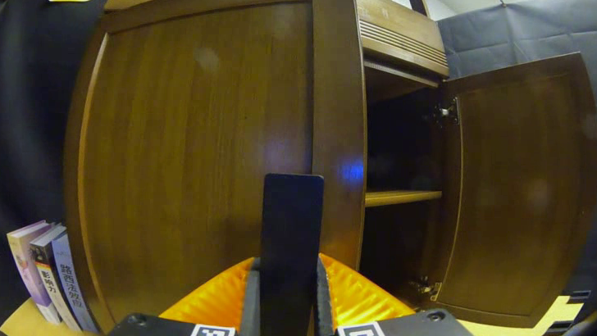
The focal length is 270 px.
the shelf at [403, 197] range from camera: 41.5 cm
farthest of the wooden shoe cabinet at [399, 34] and point [129, 51]: The wooden shoe cabinet at [399, 34]
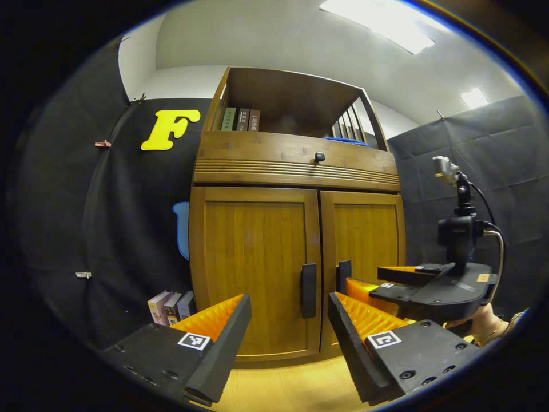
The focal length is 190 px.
the wooden double-door shoe cabinet at [294, 171] range from camera: 41.7 cm
farthest of point [230, 282] and point [336, 142]: Point [336, 142]
